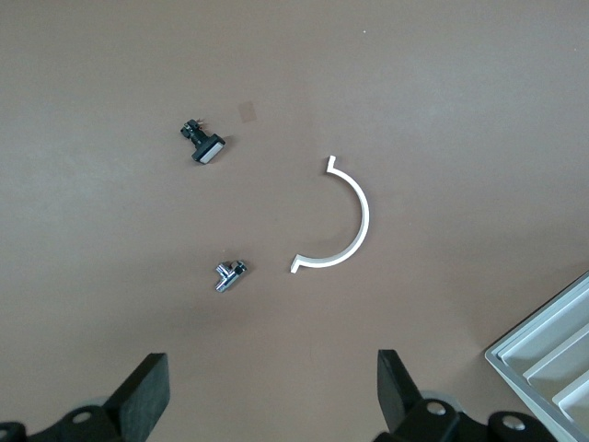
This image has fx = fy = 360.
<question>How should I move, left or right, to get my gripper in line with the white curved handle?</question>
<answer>Right</answer>
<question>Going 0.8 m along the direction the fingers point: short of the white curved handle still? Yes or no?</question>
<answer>No</answer>
